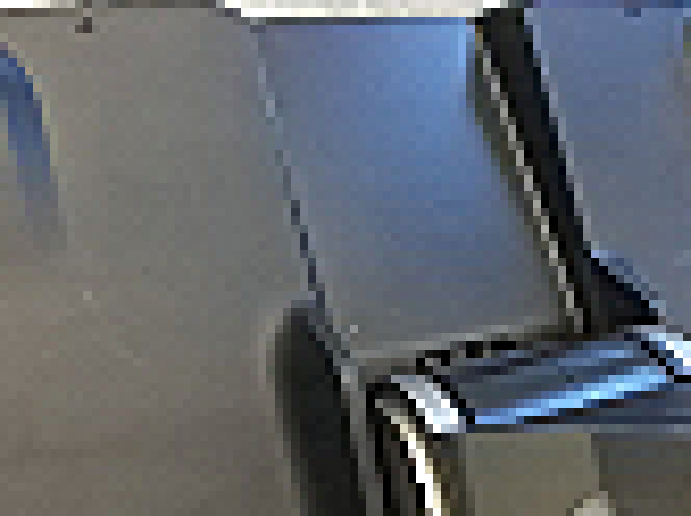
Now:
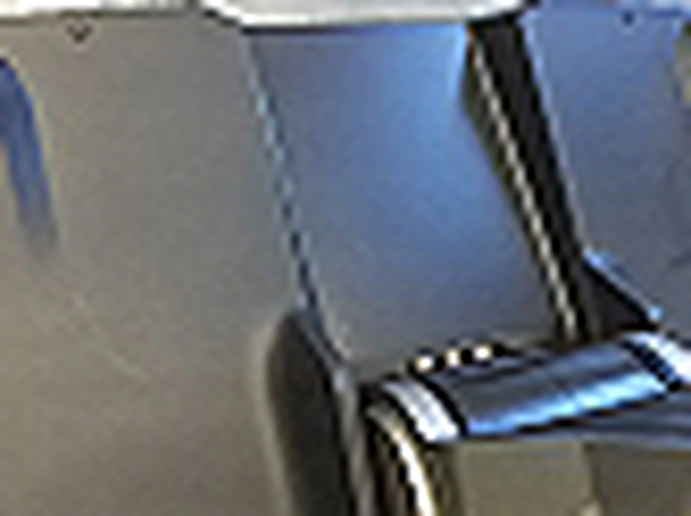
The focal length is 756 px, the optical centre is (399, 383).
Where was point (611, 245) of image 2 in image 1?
[617, 244]
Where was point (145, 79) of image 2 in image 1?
[152, 72]
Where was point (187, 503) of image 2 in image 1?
[194, 495]
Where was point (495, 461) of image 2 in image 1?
[502, 453]
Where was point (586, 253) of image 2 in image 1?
[594, 252]
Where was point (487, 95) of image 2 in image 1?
[495, 97]
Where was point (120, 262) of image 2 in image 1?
[128, 254]
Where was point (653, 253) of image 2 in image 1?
[659, 247]
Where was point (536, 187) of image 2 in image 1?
[544, 191]
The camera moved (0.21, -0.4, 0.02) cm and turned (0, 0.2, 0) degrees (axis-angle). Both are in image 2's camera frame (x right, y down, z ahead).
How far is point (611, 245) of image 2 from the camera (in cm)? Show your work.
In image 1: (617, 244)
Lens distortion: small
With the camera's turn undone = (617, 244) rotated by (0, -0.2, 0) degrees = (614, 244)
Parallax in x = 614 - 611 = 3 px, too small to triangulate
Depth: about 51.7 cm
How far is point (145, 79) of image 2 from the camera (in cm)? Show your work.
In image 1: (152, 72)
Lens distortion: small
With the camera's turn undone = (152, 72) rotated by (0, -0.2, 0) degrees = (149, 72)
Parallax in y = 72 - 79 = -7 px, too small to triangulate
Depth: about 42.0 cm
